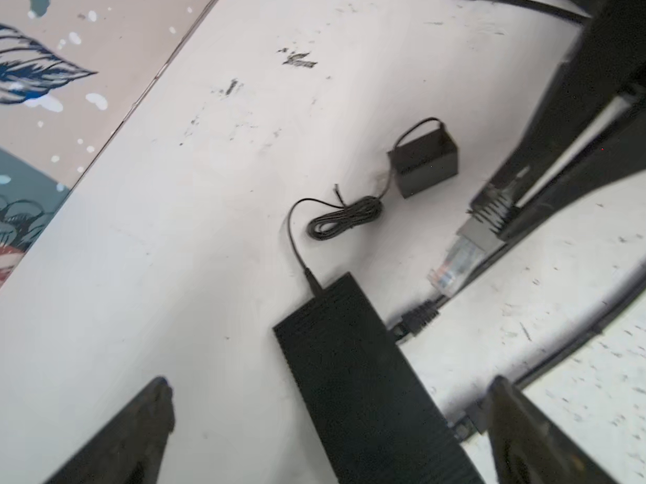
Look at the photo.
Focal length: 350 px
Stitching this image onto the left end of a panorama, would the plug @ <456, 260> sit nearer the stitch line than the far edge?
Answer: yes
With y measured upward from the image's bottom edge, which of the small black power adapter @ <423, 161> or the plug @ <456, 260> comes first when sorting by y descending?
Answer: the small black power adapter
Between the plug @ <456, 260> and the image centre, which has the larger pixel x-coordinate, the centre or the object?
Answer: the object
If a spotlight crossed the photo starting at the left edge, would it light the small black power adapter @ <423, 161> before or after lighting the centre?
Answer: after
